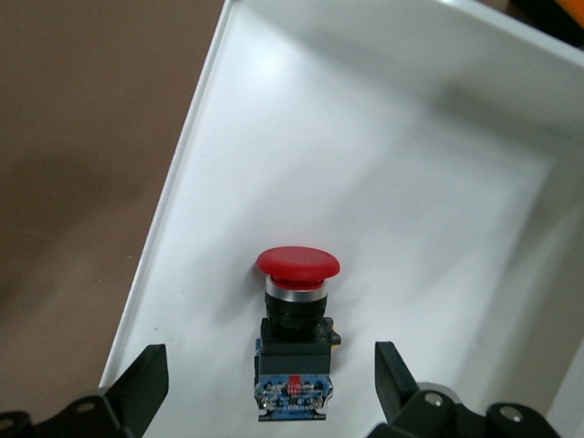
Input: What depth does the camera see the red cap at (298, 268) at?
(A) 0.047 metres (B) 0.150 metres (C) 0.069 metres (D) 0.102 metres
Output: B
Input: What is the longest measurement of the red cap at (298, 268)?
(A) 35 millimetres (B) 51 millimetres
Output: A
